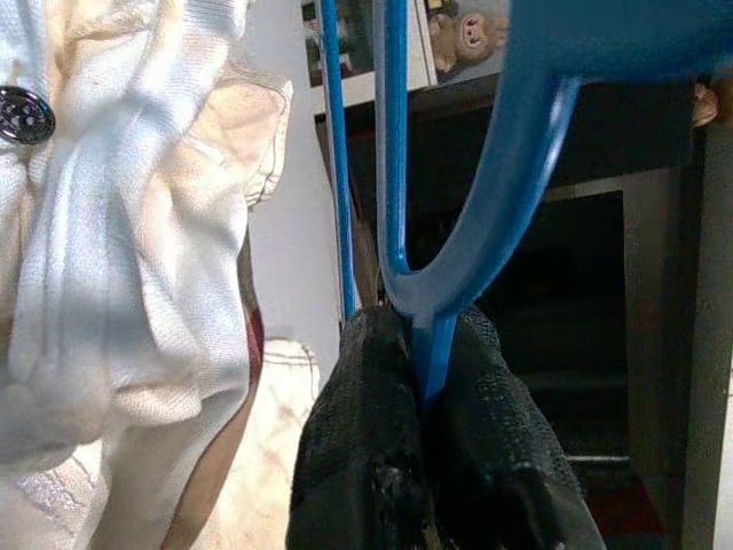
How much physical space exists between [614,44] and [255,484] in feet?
1.15

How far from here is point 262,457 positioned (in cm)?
35.4

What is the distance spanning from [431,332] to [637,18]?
0.160ft

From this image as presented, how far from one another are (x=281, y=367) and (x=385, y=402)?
365mm

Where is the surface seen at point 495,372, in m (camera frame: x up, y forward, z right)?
(-0.015, 0.069, 0.019)

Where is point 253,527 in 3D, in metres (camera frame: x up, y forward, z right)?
(-0.179, 0.320, -0.077)

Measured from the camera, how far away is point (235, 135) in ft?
1.09

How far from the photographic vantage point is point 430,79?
105.1cm

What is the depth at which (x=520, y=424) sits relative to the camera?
6.1cm

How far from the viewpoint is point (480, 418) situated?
0.204 ft

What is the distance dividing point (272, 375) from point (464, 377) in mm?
348

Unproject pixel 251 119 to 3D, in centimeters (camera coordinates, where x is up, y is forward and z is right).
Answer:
(11.6, 35.7, -8.7)

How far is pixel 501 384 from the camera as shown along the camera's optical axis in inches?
2.62

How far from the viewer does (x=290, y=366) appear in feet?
1.41

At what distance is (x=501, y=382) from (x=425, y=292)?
1.8 cm

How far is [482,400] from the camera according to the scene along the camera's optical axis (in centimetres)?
6.4

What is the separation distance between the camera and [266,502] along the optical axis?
0.34m
